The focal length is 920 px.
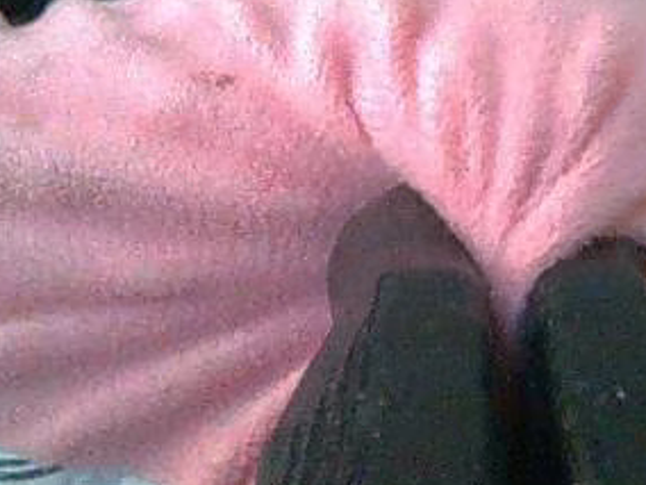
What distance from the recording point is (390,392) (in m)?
0.066

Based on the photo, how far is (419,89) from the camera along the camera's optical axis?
9.9 cm

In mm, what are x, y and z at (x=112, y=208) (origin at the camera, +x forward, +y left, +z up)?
(110, 24, 4)

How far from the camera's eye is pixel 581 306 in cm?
7.7

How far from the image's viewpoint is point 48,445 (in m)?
0.115

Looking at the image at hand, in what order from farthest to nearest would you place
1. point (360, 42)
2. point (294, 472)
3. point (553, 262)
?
1. point (360, 42)
2. point (553, 262)
3. point (294, 472)

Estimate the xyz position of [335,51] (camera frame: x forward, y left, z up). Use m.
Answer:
(0.108, -0.002, 0.022)

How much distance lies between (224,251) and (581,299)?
4.5 centimetres

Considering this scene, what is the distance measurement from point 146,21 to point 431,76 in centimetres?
4.6

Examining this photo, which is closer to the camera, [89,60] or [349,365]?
[349,365]

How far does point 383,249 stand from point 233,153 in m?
0.024

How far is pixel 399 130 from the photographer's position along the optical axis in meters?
0.099

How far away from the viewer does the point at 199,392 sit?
10.9cm

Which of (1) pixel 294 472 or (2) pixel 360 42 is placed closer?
(1) pixel 294 472

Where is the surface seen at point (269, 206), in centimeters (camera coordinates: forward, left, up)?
(10.6, 0.6, 0.4)

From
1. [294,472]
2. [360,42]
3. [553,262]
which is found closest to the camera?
[294,472]

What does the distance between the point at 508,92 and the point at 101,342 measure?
55 mm

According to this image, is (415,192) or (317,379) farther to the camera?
(415,192)

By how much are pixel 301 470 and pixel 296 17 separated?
0.213ft

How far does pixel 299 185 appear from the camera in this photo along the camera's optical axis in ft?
0.347

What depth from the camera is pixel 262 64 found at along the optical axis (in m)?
0.111

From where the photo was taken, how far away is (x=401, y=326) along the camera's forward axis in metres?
0.071
